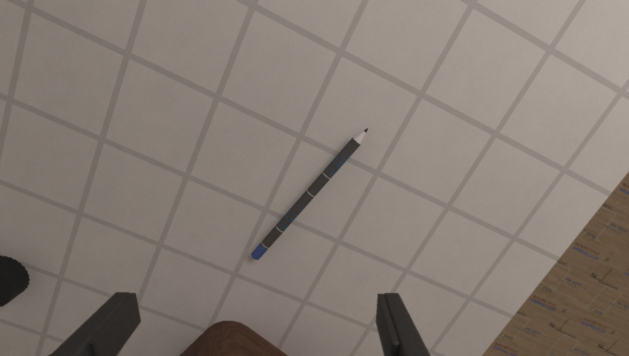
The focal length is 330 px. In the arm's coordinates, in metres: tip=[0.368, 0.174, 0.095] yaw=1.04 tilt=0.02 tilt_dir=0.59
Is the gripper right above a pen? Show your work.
Pen: at (308, 195)
Where the gripper would land: (284, 185)
Offset right in the image ~ 0.017 m
Offset up in the image ~ -0.005 m
Image right, in the arm's axes = (cos(yaw), sin(yaw)) = (cos(1.04), sin(1.04)) = (0.506, 0.862)
Image up, in the arm's axes = (-sin(yaw), cos(yaw)) = (-0.862, 0.506)
Move = offset right * image right + offset up * image up = 0.017 * (0.506, 0.862) + (-0.005) * (-0.862, 0.506) = (0.013, 0.012) m
Goal = tip + move = (0.368, 0.174) + (0.013, 0.012) = (0.381, 0.186) m
Length of the move = sqrt(0.013**2 + 0.012**2) = 0.018 m
Lined up (within 0.02 m)? 0.018 < 0.02, so yes
